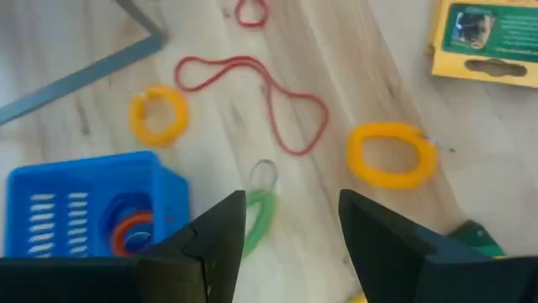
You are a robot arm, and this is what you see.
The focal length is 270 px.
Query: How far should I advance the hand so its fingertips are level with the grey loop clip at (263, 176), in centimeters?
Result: Projected onto the approach axis, the distance from the fingertips to the grey loop clip at (263, 176) comes to 8.5 centimeters.
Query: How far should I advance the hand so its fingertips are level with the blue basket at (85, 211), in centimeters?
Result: Projected onto the approach axis, the distance from the fingertips to the blue basket at (85, 211) comes to 9.4 centimeters.
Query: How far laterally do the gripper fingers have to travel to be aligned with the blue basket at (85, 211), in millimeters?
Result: The left-right offset of the blue basket at (85, 211) with respect to the end effector is 162 millimeters left.
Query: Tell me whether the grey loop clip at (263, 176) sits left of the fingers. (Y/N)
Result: Y.
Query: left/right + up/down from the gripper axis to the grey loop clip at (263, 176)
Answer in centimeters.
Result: The sideways and vertical offset from the gripper's axis to the grey loop clip at (263, 176) is 1.6 centimeters left and 2.8 centimeters down.
